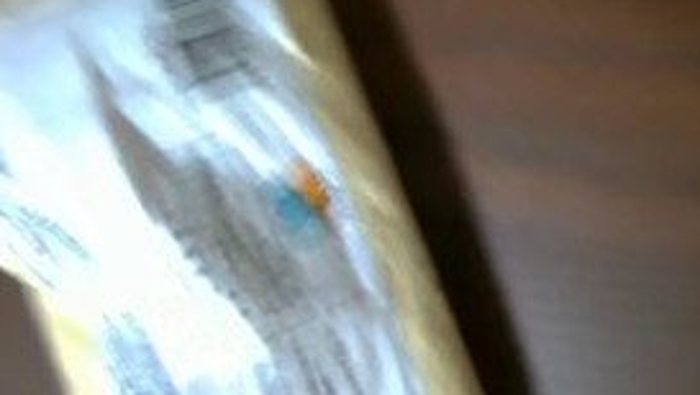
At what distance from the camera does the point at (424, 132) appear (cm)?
21cm.
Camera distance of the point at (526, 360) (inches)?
9in.
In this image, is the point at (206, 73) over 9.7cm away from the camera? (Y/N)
Y.
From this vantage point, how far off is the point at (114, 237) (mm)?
201mm.
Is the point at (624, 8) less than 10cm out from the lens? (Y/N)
N.
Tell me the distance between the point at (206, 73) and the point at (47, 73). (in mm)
36mm.
